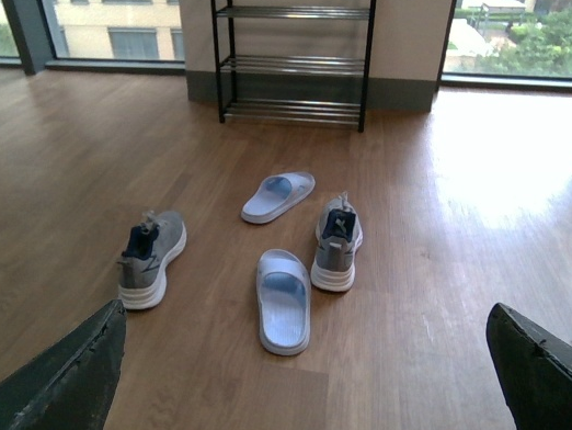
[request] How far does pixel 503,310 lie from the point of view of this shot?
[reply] 97 mm.
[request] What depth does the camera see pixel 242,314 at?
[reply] 798 mm.
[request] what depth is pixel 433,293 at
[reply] 845 mm.
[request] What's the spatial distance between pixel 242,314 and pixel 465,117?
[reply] 1255 mm.
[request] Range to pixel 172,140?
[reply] 1430 mm.
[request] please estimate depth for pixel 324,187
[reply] 1187 mm.
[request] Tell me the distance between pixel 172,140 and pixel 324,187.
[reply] 563 mm.
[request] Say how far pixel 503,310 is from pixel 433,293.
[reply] 795 mm.
